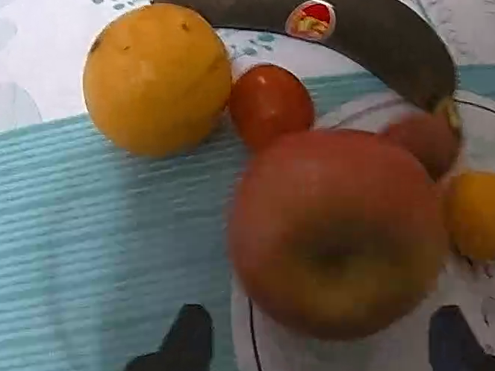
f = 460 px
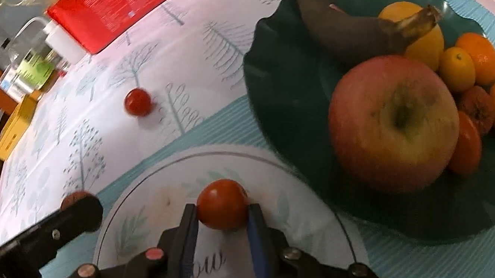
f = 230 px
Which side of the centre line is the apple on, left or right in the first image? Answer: right
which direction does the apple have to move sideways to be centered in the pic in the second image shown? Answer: left
